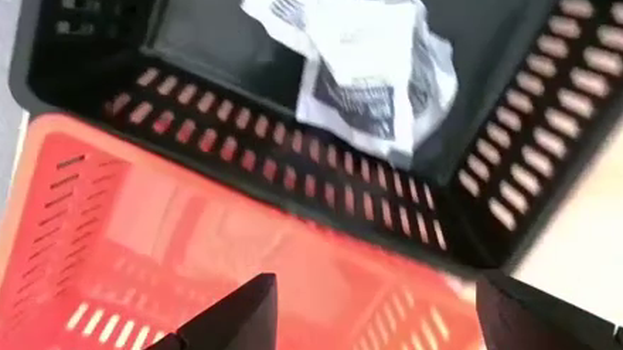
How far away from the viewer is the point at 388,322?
0.648 ft

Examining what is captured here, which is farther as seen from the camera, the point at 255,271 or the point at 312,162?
the point at 255,271

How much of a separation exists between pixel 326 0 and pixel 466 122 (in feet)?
0.235

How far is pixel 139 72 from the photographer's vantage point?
157mm

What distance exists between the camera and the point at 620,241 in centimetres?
20.1

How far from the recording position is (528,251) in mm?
141

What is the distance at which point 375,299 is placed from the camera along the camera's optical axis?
208 mm

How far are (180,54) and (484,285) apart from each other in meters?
0.129

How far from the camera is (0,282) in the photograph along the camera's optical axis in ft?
0.451

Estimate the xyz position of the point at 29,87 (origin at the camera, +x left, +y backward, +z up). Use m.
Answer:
(0.071, -0.120, 0.022)

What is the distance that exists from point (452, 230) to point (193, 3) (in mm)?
120

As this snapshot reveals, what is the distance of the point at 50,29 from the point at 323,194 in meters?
0.085

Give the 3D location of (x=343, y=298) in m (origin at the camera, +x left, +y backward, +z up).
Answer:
(-0.015, -0.210, -0.057)

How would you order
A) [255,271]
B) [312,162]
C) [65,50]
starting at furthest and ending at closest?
[255,271]
[312,162]
[65,50]

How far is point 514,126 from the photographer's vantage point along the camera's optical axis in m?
0.160

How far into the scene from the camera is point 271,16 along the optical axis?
15.2 cm

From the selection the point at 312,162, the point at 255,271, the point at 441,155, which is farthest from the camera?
the point at 255,271

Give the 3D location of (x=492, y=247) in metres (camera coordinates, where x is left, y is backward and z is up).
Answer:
(-0.060, -0.149, -0.024)

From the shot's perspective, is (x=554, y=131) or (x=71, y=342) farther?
(x=71, y=342)

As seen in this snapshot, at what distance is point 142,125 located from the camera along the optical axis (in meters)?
0.134

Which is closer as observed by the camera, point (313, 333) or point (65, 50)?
point (65, 50)

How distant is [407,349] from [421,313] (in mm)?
16
